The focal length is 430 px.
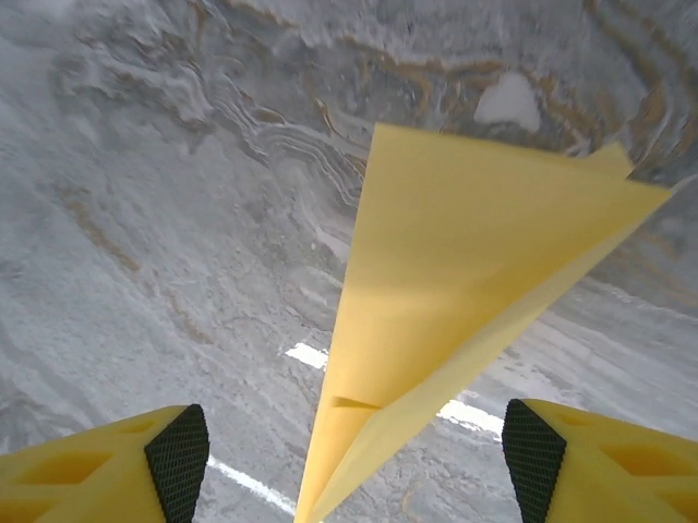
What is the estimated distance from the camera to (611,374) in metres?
0.142

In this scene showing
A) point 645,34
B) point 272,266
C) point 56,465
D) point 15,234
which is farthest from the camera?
point 15,234

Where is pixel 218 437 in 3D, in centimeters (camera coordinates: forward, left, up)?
(21.0, 6.5, -8.7)

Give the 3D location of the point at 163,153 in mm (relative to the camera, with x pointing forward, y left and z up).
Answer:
(199, 88, 51)

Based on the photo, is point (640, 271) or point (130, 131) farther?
point (130, 131)

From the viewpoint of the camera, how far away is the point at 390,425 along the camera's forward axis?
0.541 ft

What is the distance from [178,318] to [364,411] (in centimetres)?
10.4

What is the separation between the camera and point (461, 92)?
147mm

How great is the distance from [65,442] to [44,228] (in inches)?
8.32

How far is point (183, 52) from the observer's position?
7.36 inches

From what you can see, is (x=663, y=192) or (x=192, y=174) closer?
(x=663, y=192)

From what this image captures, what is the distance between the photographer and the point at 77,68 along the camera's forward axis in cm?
21.1

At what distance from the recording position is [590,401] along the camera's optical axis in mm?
146

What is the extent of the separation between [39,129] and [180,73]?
100 millimetres

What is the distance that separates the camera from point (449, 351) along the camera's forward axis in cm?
15.6

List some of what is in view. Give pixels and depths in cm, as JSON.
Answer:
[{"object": "paper plane", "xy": [458, 283], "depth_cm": 15.3}]

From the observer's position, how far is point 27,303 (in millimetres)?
251

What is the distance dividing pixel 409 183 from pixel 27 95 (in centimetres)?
21.7
